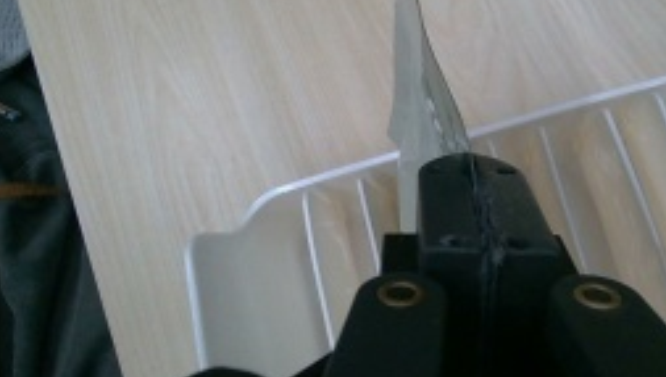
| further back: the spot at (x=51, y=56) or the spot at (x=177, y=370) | the spot at (x=51, y=56) |
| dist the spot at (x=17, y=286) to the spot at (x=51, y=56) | 6.3 in |
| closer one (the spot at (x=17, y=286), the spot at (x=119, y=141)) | the spot at (x=119, y=141) |
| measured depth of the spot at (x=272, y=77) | 13.0 in |
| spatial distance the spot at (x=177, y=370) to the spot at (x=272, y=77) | 6.5 in |
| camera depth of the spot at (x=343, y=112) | 12.4 in |
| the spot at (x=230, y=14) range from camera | 13.5 in |
